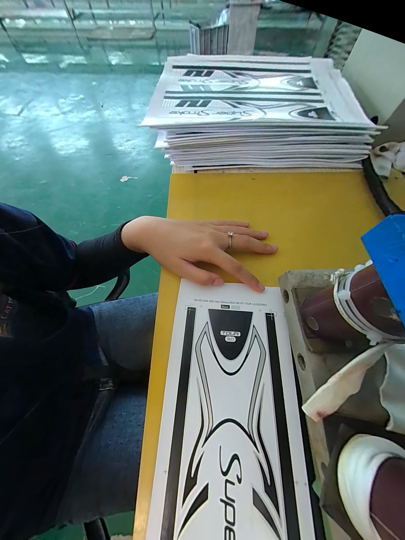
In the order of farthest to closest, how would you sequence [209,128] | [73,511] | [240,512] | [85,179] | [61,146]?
[61,146] → [85,179] → [73,511] → [209,128] → [240,512]

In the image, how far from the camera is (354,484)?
9.8 centimetres

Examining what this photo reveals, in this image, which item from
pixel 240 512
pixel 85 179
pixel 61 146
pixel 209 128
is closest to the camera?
pixel 240 512

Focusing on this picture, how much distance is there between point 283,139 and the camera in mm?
266

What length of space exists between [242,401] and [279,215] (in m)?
0.34

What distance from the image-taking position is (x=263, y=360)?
0.18 metres

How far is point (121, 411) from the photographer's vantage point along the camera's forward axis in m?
0.34

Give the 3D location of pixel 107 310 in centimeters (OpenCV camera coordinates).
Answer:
(-24.1, 10.3, 43.3)

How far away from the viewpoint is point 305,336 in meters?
0.14

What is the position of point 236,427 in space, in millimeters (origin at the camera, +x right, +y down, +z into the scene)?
(31, 142, 155)

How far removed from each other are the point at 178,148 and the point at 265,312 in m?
0.28

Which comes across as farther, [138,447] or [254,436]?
[138,447]

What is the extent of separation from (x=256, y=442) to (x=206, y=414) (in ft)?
0.16

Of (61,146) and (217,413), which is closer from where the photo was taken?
(217,413)

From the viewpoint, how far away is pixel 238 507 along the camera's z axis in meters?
0.13

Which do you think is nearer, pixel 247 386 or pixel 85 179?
pixel 247 386

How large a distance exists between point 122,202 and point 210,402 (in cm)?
152.9

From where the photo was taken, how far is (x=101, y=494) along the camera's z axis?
0.896 feet

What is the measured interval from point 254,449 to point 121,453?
283mm

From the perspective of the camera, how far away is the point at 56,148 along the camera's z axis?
174.9 centimetres

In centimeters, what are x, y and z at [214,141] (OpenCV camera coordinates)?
(1.9, -19.6, 26.2)

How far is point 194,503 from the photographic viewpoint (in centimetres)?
13.5

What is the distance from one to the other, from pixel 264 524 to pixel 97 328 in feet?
1.34
